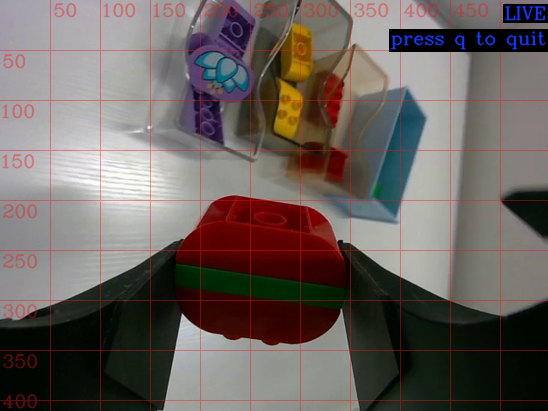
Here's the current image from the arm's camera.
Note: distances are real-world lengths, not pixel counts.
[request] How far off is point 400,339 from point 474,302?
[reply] It comes to 85.9 centimetres.
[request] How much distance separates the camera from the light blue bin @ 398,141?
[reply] Estimated at 48.9 centimetres.
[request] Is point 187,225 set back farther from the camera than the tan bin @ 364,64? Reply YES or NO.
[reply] NO
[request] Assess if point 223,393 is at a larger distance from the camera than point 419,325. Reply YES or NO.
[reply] YES
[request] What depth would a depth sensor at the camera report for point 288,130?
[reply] The depth is 34.1 centimetres.
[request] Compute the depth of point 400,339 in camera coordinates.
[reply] That's 7.0 centimetres.
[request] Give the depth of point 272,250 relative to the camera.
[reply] Close to 11.7 centimetres.
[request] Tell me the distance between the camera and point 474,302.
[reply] Point 474,302 sits about 78.1 centimetres away.
